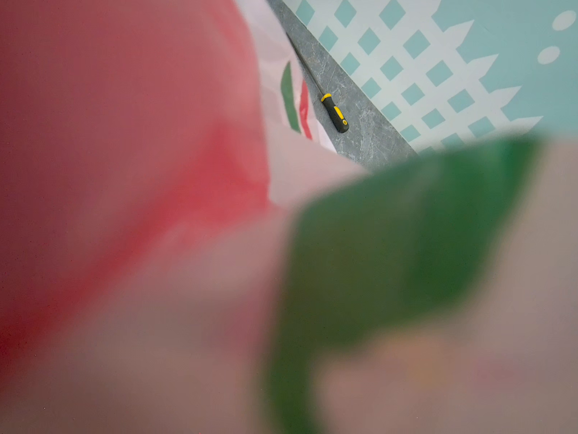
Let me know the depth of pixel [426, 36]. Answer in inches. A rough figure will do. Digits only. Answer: 15
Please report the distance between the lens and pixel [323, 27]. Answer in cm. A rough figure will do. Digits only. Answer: 44
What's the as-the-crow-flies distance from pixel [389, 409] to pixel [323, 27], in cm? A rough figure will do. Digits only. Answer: 53
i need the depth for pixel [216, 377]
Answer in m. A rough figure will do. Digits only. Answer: 0.07
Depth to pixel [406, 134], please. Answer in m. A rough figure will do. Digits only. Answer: 0.51
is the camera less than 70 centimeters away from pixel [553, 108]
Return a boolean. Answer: True
